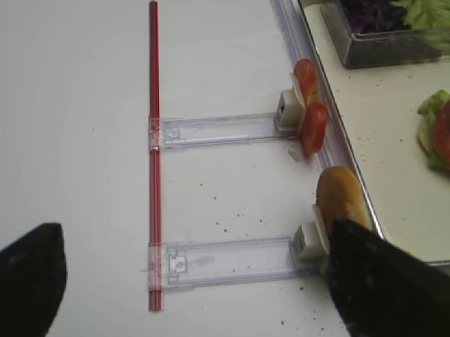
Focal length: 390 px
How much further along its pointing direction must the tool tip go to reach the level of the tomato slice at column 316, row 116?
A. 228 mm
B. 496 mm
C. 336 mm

A. 228 mm

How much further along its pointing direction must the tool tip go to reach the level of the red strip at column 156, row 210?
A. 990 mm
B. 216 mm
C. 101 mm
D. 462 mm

B. 216 mm

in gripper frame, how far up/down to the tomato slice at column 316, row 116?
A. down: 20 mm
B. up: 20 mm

A. down: 20 mm

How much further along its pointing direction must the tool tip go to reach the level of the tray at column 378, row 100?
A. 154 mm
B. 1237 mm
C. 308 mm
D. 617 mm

C. 308 mm

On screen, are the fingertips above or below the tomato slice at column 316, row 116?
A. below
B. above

A. below

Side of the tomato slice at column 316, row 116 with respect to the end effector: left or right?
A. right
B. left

A. right

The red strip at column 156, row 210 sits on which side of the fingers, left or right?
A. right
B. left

B. left

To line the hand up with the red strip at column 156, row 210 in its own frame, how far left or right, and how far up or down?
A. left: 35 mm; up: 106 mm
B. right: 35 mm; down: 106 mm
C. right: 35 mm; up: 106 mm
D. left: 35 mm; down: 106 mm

D. left: 35 mm; down: 106 mm

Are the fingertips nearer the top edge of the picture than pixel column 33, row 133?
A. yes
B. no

B. no

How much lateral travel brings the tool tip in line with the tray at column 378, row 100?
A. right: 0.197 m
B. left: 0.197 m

A. right: 0.197 m

